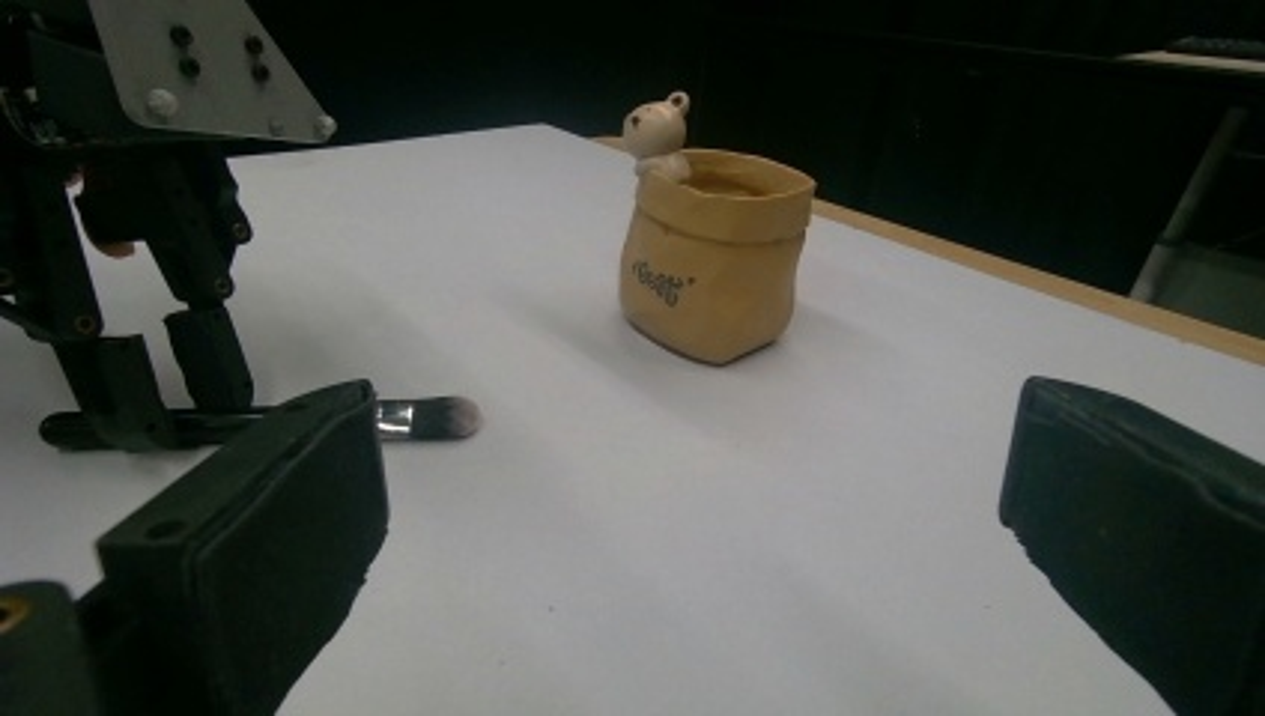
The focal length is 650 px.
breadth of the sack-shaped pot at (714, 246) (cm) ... 7.6
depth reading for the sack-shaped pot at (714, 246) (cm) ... 26.6
